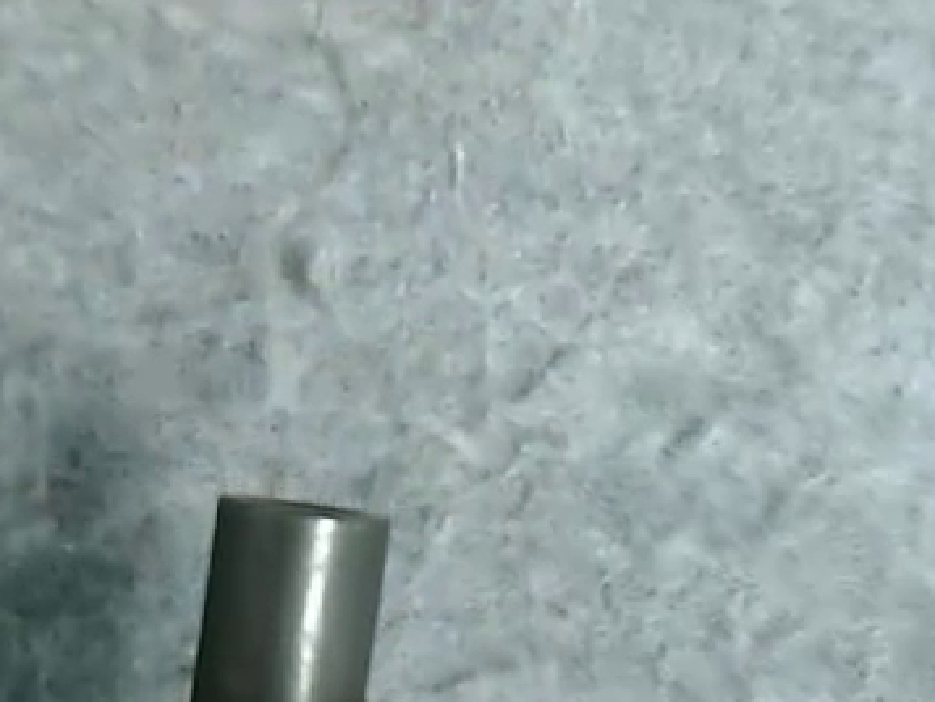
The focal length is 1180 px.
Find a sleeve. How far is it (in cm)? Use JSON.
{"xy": [294, 635], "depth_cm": 11.5}
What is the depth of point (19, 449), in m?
0.185
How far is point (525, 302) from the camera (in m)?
0.208
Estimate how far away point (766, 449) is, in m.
0.206
